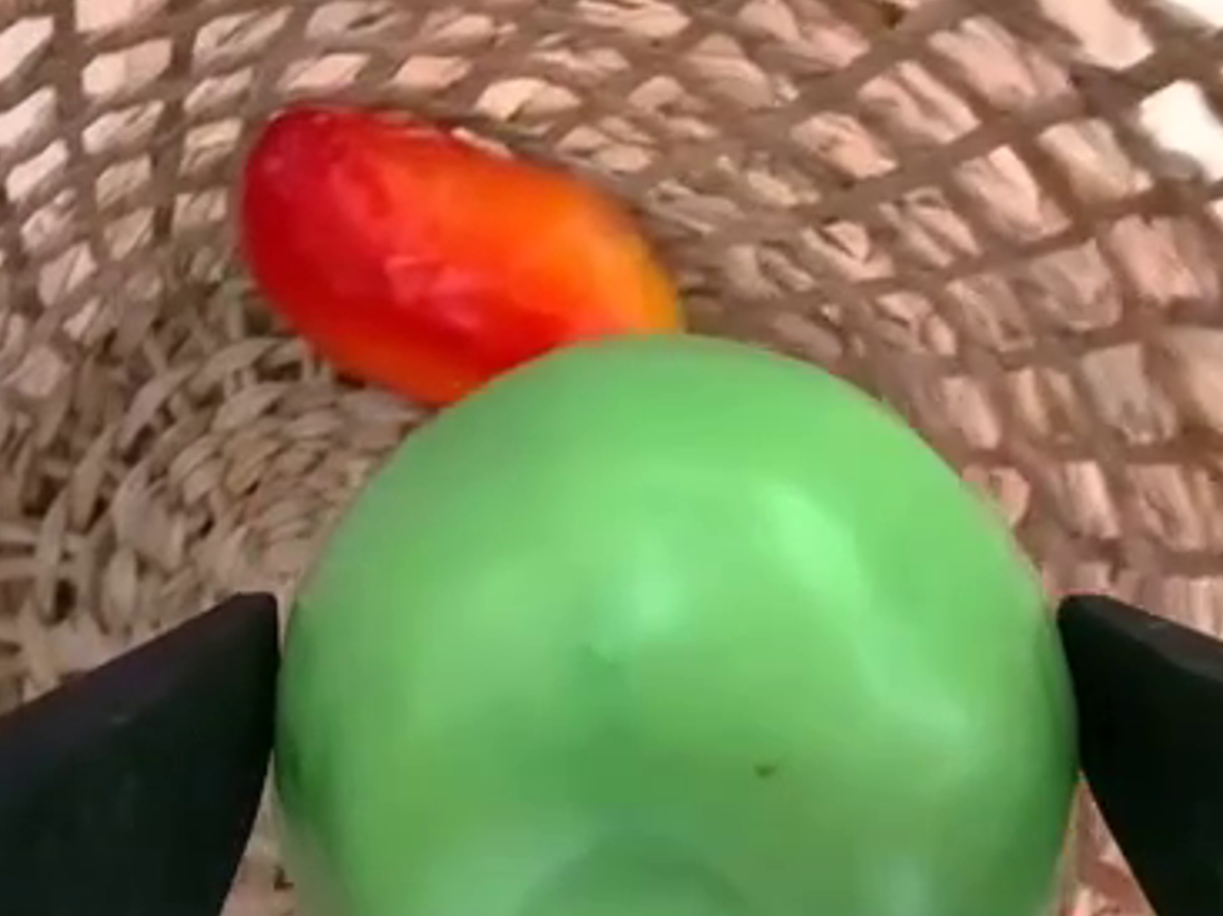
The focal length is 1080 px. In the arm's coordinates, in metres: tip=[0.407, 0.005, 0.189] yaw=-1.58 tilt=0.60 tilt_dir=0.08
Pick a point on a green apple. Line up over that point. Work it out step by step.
Green apple: at (673, 690)
Going straight down, the gripper lands at: (682, 629)
Error right in the picture: about -0.001 m
Error up in the picture: about -0.006 m
Picture right, in the arm's axes = (cos(yaw), sin(yaw)) = (cos(-1.58), sin(-1.58)) = (-0.009, -1.000)
Picture up, in the arm's axes = (-sin(yaw), cos(yaw)) = (1.000, -0.009)
Move = error right * picture right + error up * picture up = -0.001 * (-0.009, -1.000) + (-0.006) * (1.000, -0.009) = (-0.006, 0.001) m
New position = tip + move = (0.407, 0.005) + (-0.006, 0.001) = (0.401, 0.006) m
Length of the move = sqrt((-0.006)^2 + 0.001^2) = 0.006 m
Already lined up (within 0.02 m)? 0.006 < 0.02, so yes
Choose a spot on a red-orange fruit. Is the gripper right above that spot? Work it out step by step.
Red-orange fruit: at (439, 255)
Going straight down, the gripper lands at: (682, 629)
Error right in the picture: about -0.049 m
Error up in the picture: about 0.091 m
Picture right, in the arm's axes = (cos(yaw), sin(yaw)) = (cos(-1.58), sin(-1.58)) = (-0.009, -1.000)
Picture up, in the arm's axes = (-sin(yaw), cos(yaw)) = (1.000, -0.009)
Move = error right * picture right + error up * picture up = -0.049 * (-0.009, -1.000) + 0.091 * (1.000, -0.009) = (0.091, 0.048) m
New position = tip + move = (0.407, 0.005) + (0.091, 0.048) = (0.498, 0.053) m
Length of the move = sqrt(0.091^2 + 0.048^2) = 0.103 m
Lined up (within 0.02 m)? 0.103 >= 0.02, so no
